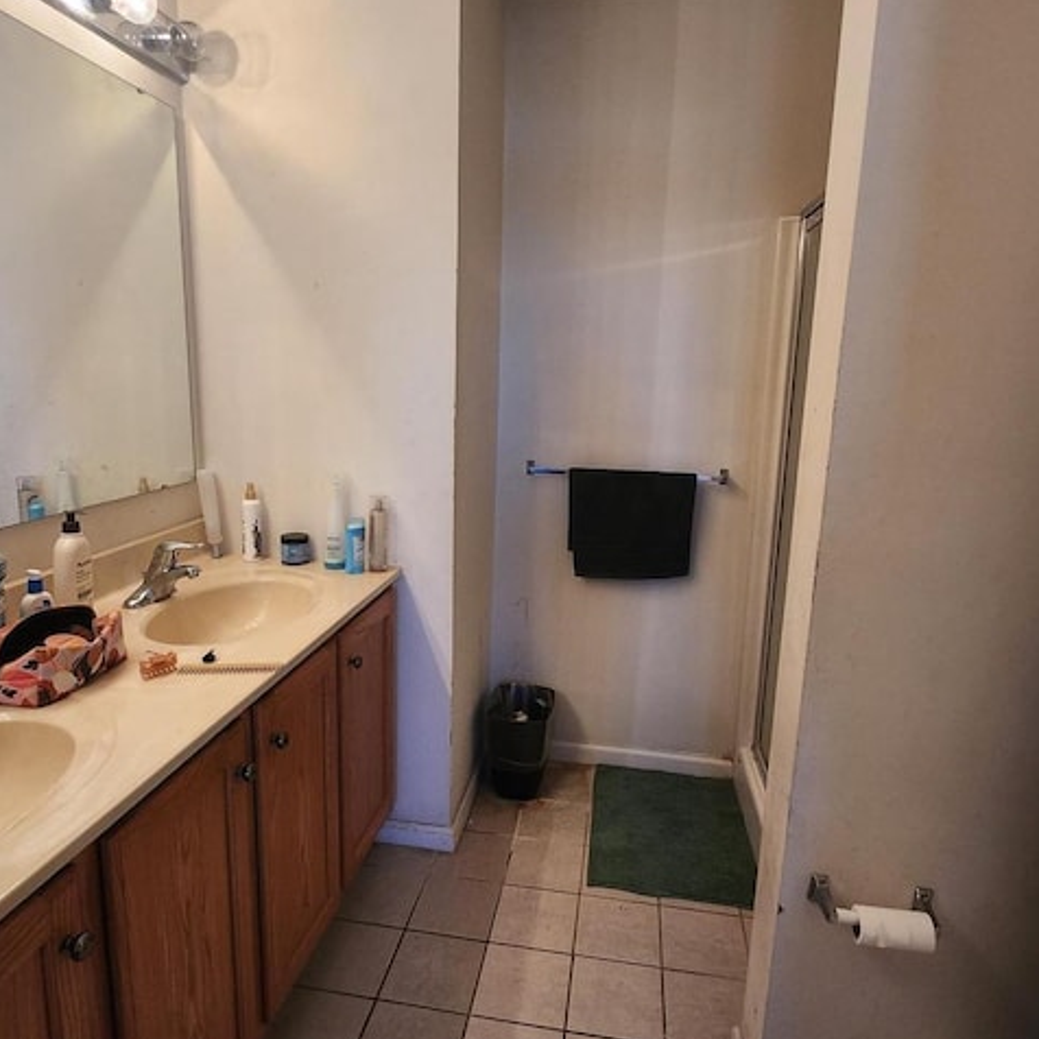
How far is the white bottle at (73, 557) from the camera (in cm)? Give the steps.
Edge pixels: (73, 510), (72, 605)
Real size: about 18.5 cm
Apparent size = sqrt((73 - 72)^2 + (605 - 510)^2) = 95 px
Focal length: about 710 px
Depth = focal length * real size / apparent size = 710 * 18.5 / 95 = 138.3 cm
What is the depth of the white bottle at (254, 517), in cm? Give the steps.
Edge pixels: (252, 482), (254, 561)
Real size: about 21.1 cm
Apparent size = sqrt((254 - 252)^2 + (561 - 482)^2) = 79 px
Depth = focal length * real size / apparent size = 710 * 21.1 / 79 = 189.6 cm
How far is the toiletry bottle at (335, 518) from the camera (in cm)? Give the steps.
Edge pixels: (340, 477), (332, 570)
Real size: about 24.5 cm
Apparent size = sqrt((340 - 332)^2 + (570 - 477)^2) = 93 px
Depth = focal length * real size / apparent size = 710 * 24.5 / 93 = 187.0 cm
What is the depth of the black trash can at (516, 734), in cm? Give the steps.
Edge pixels: (521, 682), (505, 799)
Real size: about 38.3 cm
Apparent size = sqrt((521 - 505)^2 + (799 - 682)^2) = 118 px
Depth = focal length * real size / apparent size = 710 * 38.3 / 118 = 230.4 cm
